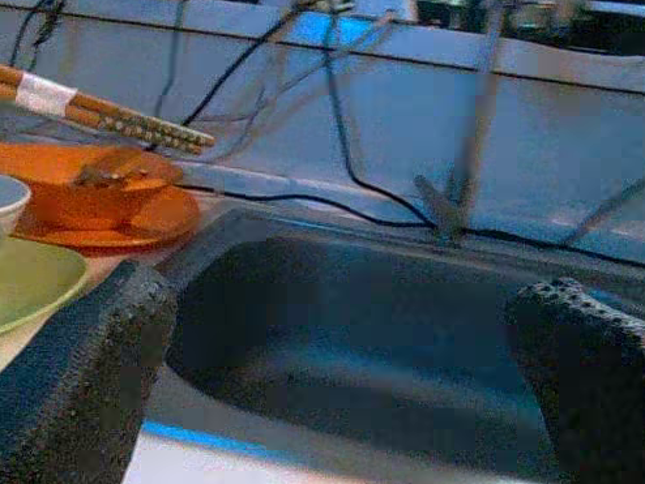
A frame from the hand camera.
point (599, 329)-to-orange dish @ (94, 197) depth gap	359 millimetres.
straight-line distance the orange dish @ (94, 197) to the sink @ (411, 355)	375 millimetres.
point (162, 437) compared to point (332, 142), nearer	Point (162, 437).
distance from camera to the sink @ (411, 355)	600 millimetres.
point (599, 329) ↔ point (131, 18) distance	665 millimetres.
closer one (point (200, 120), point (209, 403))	Point (209, 403).
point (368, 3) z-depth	567 millimetres.
